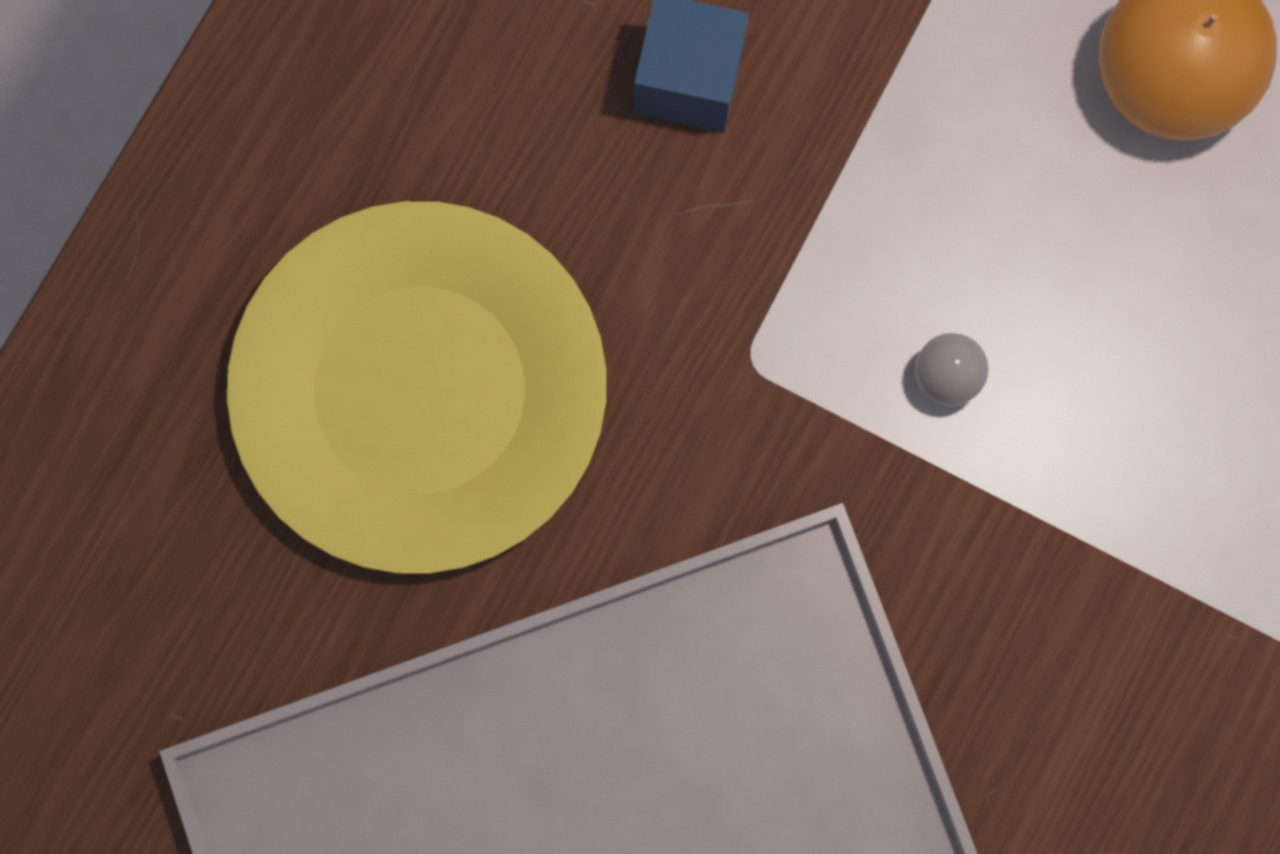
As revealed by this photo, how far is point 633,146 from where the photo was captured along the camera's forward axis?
3.251 feet

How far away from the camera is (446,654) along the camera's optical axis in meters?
0.939

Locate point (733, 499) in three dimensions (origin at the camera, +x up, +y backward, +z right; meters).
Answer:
(-0.031, -0.964, 0.040)

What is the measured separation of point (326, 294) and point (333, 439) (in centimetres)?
6.3

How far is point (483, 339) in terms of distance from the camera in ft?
3.186

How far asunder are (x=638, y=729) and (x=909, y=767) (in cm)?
11.5

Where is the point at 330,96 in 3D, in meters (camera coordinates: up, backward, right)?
(0.146, -0.993, -0.137)

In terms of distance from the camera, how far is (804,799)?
94.0cm

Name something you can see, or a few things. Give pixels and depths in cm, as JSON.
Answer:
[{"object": "ball", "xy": [952, 369], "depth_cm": 94.4}, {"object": "cube", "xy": [690, 63], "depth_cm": 95.5}]

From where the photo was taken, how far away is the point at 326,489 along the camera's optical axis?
0.953 meters

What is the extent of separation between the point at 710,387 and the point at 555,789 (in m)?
0.184

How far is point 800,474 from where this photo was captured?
0.967 metres

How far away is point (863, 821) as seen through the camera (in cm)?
93.9

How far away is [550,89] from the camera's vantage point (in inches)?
39.18

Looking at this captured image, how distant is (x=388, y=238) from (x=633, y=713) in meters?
0.229
